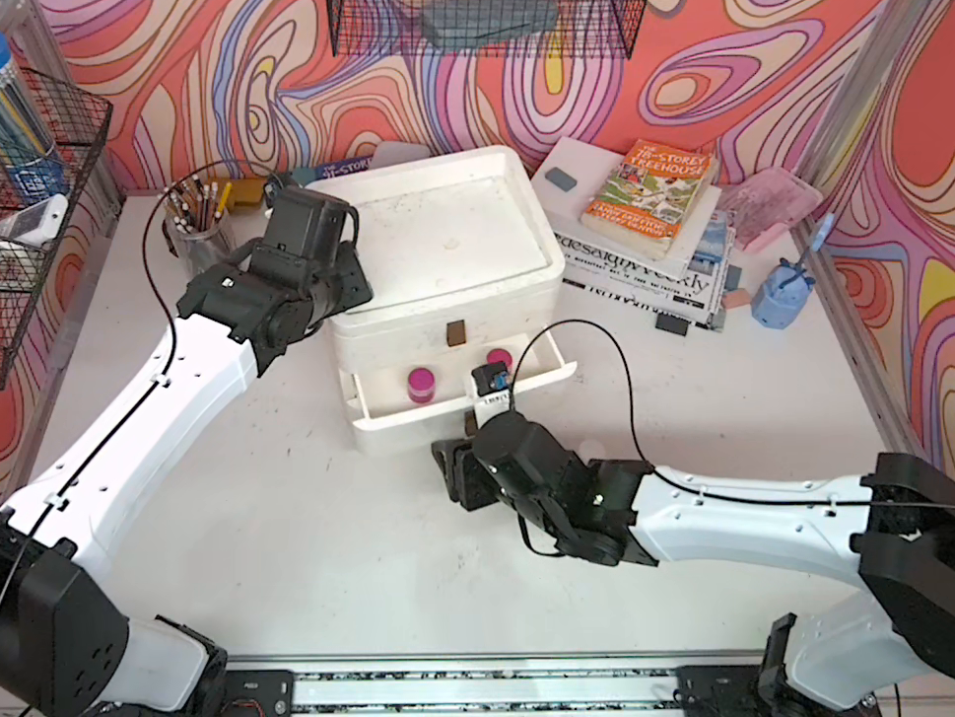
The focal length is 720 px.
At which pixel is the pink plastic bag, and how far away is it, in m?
(758, 206), 1.193 m
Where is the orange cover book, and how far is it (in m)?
(648, 195), 1.050 m
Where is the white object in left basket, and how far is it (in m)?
(6, 252), 0.722 m
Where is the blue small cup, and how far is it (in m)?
(781, 289), 1.002 m
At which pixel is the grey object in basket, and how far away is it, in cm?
(443, 19), 102.3 cm
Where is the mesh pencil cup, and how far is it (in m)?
(194, 206), 0.997 m
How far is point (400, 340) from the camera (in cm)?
80.8
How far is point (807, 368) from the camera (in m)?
1.035
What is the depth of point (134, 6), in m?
0.998
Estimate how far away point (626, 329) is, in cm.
105.7
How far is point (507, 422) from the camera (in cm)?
65.9
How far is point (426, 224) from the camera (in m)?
0.873
